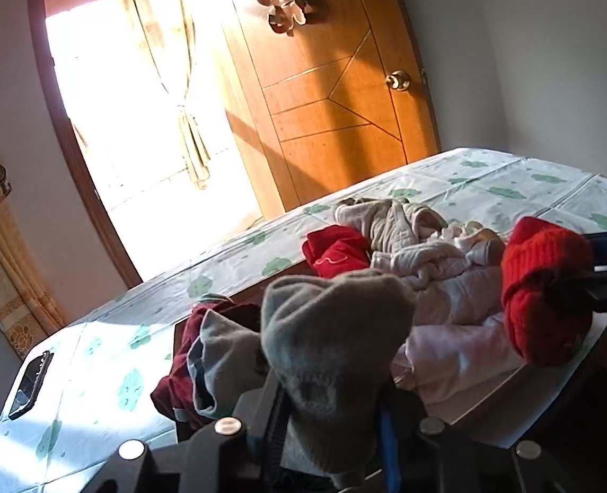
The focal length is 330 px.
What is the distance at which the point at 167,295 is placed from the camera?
0.462 m

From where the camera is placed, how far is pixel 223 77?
136.7cm

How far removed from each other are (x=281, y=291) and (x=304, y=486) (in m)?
0.120

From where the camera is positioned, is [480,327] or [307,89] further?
[307,89]

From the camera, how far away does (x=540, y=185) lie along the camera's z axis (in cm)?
40.9

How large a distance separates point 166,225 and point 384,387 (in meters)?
2.562

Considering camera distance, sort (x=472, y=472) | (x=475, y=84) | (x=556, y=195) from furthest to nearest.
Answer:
(x=475, y=84), (x=556, y=195), (x=472, y=472)

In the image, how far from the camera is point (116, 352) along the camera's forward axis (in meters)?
0.362

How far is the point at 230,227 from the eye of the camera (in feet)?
9.220

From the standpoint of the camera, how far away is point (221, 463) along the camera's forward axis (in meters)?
0.060

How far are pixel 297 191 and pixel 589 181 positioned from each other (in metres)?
1.176

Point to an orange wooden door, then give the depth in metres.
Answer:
[340,96], 1.009 metres

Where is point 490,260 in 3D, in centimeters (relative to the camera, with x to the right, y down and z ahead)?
(12.3, 0.7, 18.7)

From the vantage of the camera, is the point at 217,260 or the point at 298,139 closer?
the point at 217,260

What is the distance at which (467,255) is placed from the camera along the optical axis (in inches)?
7.52

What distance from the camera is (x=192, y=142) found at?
8.238 feet

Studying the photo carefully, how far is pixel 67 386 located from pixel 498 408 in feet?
1.583

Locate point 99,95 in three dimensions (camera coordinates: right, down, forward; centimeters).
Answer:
(-156.9, -119.4, 192.3)
